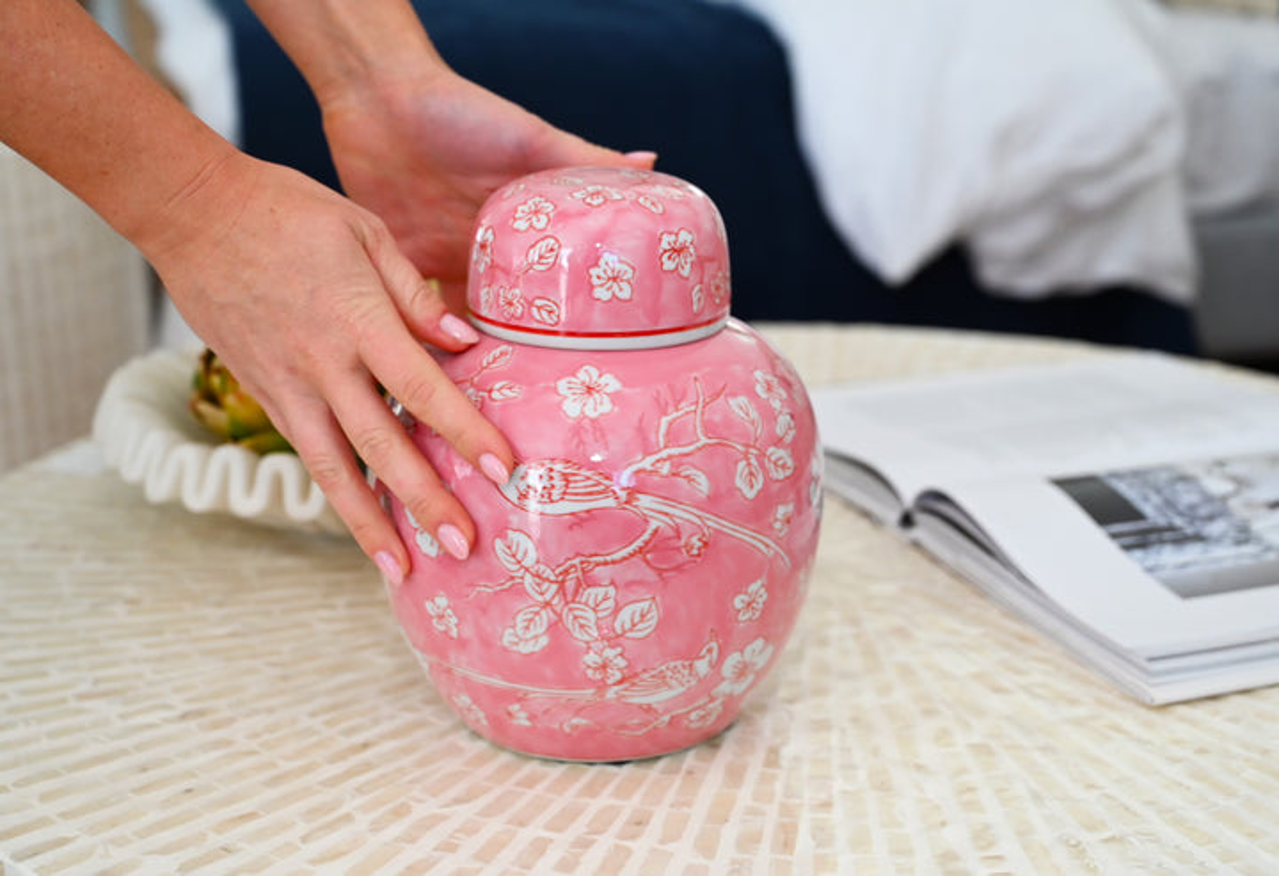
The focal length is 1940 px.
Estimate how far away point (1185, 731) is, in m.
0.862
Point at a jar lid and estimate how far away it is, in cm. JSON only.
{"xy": [599, 262], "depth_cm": 76.8}
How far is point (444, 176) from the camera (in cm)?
99.5
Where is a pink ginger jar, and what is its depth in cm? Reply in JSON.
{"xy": [613, 482], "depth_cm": 75.1}
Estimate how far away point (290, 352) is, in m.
0.778
